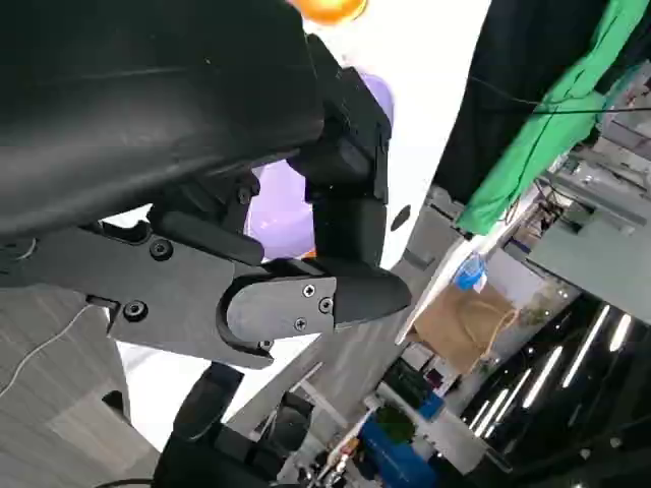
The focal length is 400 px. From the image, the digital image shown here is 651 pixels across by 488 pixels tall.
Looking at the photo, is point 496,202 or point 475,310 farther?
point 475,310

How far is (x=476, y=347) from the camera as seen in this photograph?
4.357ft

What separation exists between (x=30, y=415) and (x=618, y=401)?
479.8 cm

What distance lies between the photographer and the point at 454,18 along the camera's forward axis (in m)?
0.441

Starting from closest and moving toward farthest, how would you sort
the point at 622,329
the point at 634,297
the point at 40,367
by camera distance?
1. the point at 634,297
2. the point at 40,367
3. the point at 622,329

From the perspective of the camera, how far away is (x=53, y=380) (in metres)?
1.330

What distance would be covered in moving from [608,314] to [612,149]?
217.3cm

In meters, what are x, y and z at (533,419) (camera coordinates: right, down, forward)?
(2.564, 2.211, 5.022)

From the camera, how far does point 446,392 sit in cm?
586.2

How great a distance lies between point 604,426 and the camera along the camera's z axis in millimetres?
4007

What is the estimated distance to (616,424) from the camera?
3.795 m

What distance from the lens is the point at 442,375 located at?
5831 mm

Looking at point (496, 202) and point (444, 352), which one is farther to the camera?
point (444, 352)

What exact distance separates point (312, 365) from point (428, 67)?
10.271 feet

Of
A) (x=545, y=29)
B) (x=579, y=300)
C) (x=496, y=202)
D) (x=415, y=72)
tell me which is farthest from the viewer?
(x=579, y=300)

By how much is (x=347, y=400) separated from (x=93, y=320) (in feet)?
14.272

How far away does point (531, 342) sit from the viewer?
591.4 cm

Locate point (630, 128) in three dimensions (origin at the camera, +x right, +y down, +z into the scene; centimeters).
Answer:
(394.7, -155.1, 522.1)

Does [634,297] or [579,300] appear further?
[579,300]

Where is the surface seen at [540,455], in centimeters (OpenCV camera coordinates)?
(247.1, 249.2, 466.7)

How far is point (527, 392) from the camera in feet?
17.446

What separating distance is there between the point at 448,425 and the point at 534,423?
1.075 meters

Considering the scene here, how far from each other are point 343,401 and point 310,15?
5181 mm
